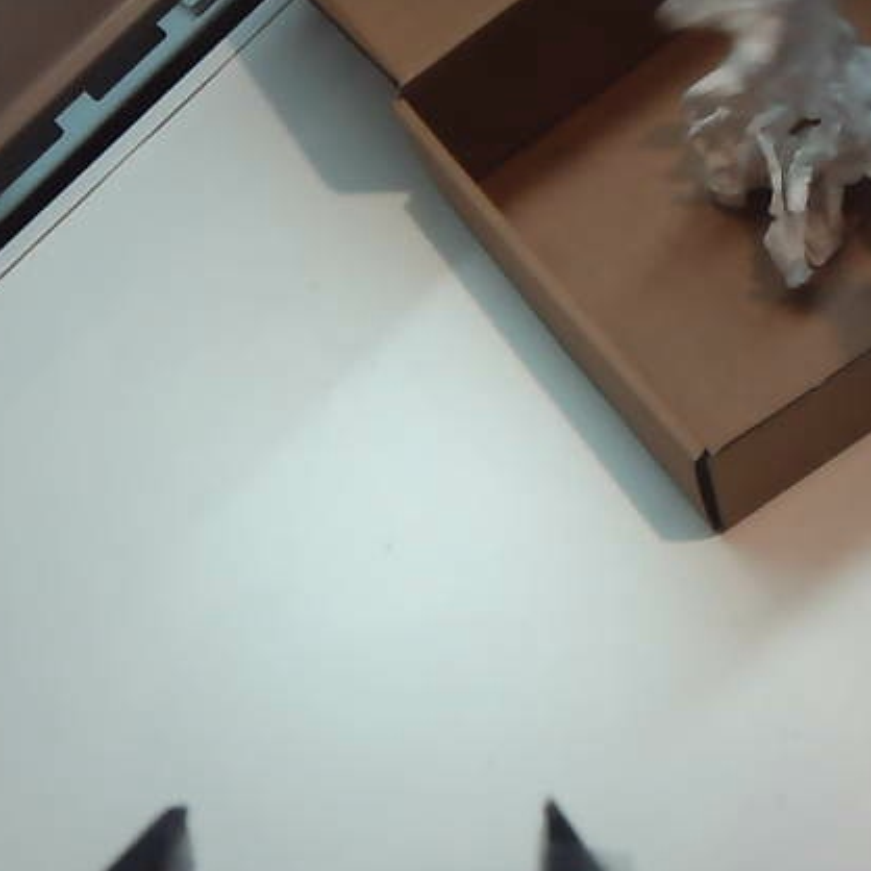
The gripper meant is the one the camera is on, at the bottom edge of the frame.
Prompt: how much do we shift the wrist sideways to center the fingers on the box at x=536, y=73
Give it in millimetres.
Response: Close to 38 mm right.

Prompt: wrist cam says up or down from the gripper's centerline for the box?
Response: Looks like up.

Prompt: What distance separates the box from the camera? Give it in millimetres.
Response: 368 mm from the camera.

